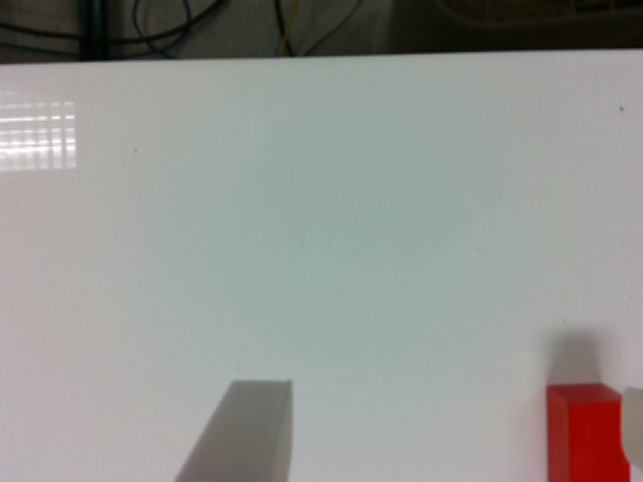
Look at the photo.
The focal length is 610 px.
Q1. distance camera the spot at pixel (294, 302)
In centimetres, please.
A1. 31.4

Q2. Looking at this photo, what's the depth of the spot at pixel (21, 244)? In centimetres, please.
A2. 31.4

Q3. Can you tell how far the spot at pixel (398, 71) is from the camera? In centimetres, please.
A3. 30.9

